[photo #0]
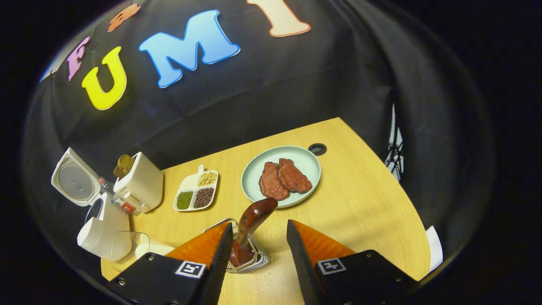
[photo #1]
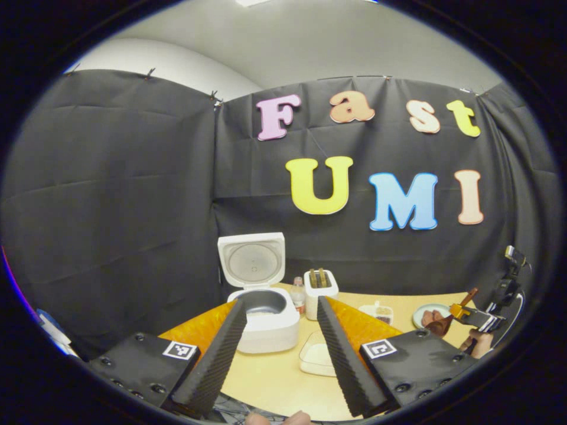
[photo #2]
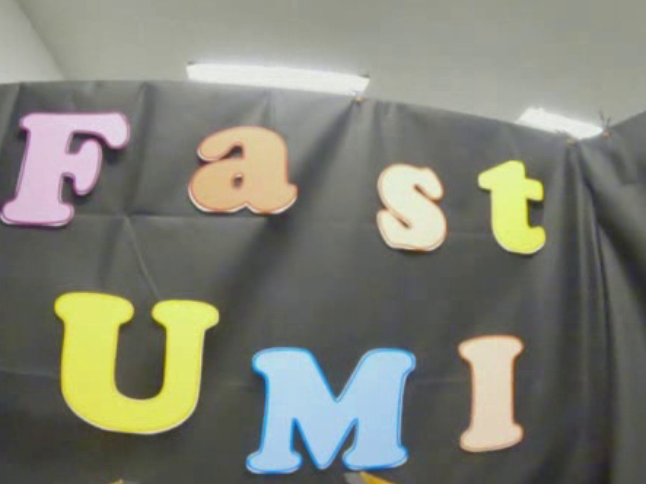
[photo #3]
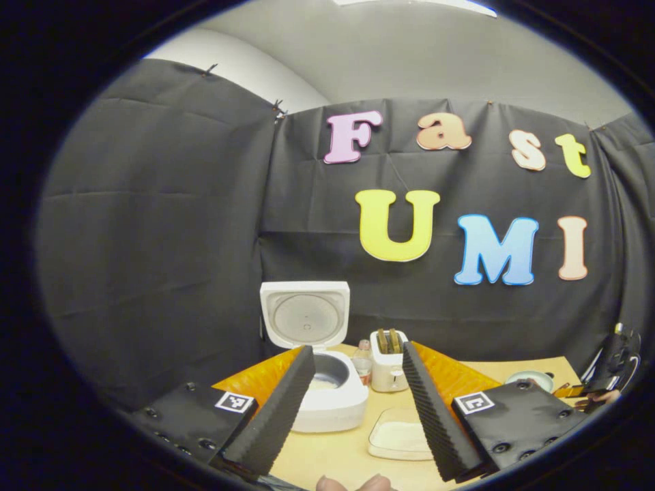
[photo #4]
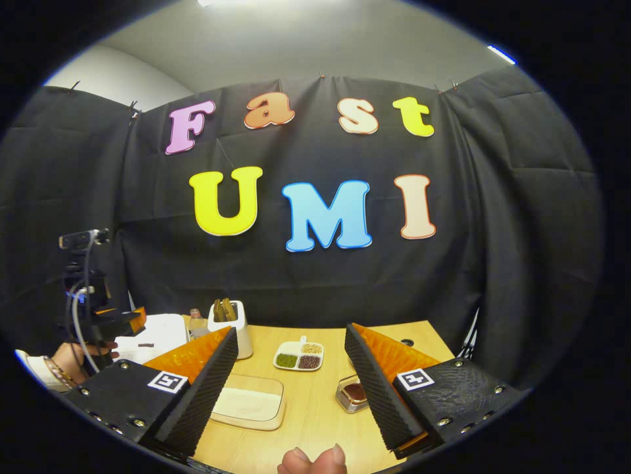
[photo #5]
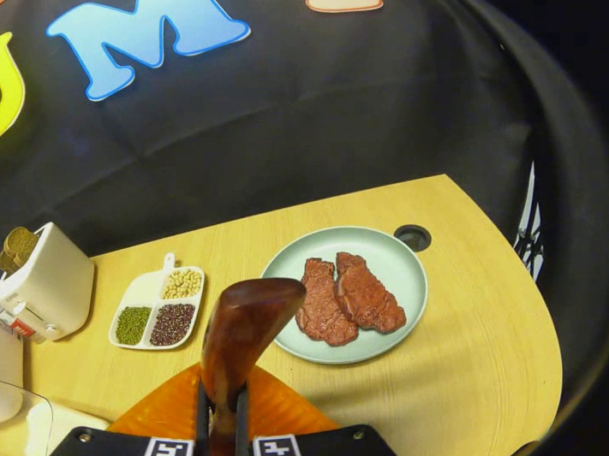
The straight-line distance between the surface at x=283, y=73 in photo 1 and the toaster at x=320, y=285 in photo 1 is 327.6 cm.
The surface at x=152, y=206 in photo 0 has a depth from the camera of 43.4 cm.
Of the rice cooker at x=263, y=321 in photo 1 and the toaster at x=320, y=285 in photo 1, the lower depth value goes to the rice cooker.
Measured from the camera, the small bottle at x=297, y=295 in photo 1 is 71.5 cm away.
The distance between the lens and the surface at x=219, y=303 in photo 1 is 115.5 cm.
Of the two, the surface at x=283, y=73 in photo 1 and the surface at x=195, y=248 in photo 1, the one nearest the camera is the surface at x=195, y=248 in photo 1.
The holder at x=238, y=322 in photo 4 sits 58.3 cm from the camera.
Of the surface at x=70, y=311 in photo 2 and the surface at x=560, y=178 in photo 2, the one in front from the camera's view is the surface at x=70, y=311 in photo 2.
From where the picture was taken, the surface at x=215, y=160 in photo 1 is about 121.6 cm away.
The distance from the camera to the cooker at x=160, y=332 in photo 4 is 46.9 cm.
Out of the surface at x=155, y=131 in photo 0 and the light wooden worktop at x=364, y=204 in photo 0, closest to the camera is the light wooden worktop at x=364, y=204 in photo 0.
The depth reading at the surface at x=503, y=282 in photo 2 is 107.1 cm.
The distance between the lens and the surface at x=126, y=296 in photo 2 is 93.0 cm.
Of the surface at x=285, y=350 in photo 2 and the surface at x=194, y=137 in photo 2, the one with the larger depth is the surface at x=194, y=137 in photo 2.
